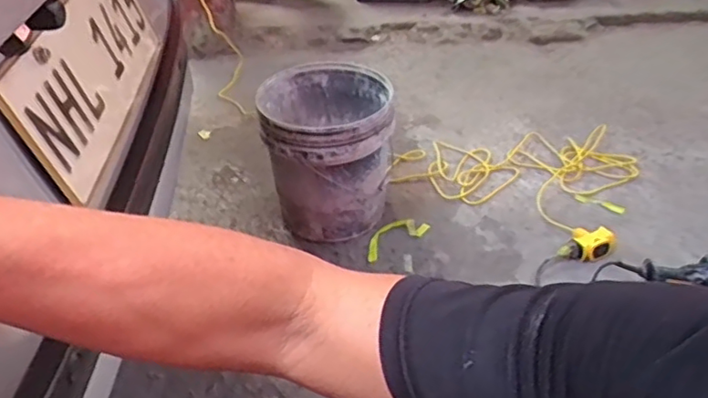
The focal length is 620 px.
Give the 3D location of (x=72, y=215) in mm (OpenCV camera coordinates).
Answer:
(-136, 8, 297)

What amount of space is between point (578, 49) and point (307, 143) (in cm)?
125.2

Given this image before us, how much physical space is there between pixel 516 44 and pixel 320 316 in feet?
6.410

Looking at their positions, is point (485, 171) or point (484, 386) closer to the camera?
point (484, 386)

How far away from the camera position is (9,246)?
0.270 meters

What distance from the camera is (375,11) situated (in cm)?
233.8

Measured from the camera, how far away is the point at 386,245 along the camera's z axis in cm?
141.0

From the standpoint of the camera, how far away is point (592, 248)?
4.185 ft

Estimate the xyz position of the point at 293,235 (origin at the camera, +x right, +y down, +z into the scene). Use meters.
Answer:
(-0.140, 0.085, 1.424)

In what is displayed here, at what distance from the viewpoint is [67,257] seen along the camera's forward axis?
284mm

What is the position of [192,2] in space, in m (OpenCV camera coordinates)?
(-0.541, -0.657, 2.060)

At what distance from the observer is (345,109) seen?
1.465m

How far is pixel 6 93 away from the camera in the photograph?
19.80 inches

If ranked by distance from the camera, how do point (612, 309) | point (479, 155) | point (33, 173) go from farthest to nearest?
1. point (479, 155)
2. point (33, 173)
3. point (612, 309)

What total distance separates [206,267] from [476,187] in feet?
4.244

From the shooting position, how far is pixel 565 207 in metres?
1.422

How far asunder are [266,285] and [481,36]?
6.835ft

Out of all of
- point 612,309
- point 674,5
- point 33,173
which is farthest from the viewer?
point 674,5

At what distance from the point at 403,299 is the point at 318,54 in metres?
1.976

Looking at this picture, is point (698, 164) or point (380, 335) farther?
point (698, 164)

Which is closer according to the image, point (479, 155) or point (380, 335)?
point (380, 335)

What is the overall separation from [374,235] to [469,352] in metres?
1.120

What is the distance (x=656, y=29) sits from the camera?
6.722 ft
